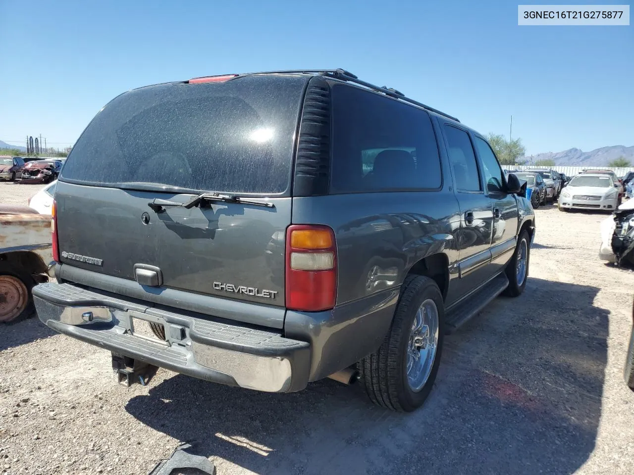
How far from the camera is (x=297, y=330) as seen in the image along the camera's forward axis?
213 cm

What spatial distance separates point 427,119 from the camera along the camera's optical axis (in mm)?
3523

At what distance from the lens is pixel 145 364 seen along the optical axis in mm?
2764

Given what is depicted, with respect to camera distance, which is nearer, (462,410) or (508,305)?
(462,410)

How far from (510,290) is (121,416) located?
4.84 meters

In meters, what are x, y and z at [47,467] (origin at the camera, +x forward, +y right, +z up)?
(2.45, -1.46, -1.25)

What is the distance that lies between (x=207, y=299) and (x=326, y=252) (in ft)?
2.28

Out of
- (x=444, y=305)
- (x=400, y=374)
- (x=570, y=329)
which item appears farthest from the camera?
(x=570, y=329)

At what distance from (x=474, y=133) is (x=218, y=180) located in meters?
3.22

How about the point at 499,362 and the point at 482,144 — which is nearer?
the point at 499,362

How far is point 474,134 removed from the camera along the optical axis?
4.61m

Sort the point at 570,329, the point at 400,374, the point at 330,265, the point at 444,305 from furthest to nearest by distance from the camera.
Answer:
the point at 570,329, the point at 444,305, the point at 400,374, the point at 330,265

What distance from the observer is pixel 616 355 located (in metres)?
4.17

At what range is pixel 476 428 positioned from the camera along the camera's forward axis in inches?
114

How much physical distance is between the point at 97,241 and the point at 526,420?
2997mm

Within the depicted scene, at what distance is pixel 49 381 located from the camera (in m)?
3.38

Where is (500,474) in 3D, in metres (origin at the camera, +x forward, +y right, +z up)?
(2.49, 1.01, -1.31)

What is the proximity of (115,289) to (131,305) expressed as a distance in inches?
7.7

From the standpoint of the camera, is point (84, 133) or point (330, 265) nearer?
point (330, 265)

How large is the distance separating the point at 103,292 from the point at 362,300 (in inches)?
63.1

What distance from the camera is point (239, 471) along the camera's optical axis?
2.45 m

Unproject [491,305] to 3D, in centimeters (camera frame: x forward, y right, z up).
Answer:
(563, 218, -85)

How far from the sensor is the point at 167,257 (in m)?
2.44
